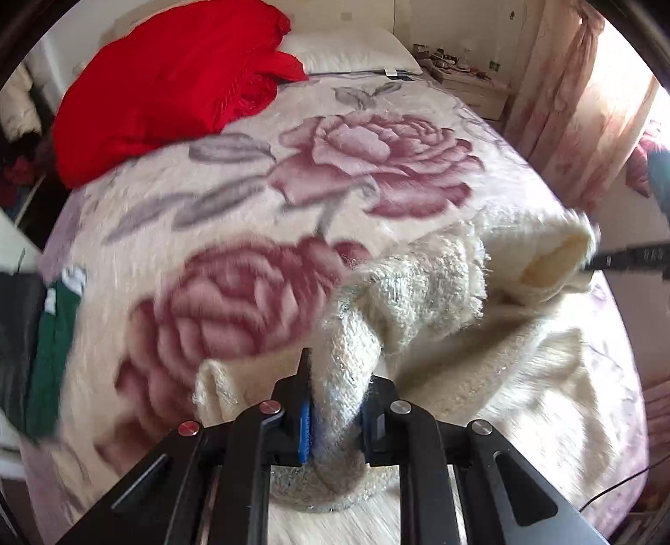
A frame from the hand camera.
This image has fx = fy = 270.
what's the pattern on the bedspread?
It has a pattern of big flowers with leaves.
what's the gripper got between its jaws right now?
It's gripping a fuzzy cream-coloured fabric item.
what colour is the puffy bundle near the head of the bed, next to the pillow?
The bundle is red.
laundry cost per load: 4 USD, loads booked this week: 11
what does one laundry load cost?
One laundry load costs 4 USD.
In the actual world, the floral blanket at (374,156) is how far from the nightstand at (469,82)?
883 millimetres.
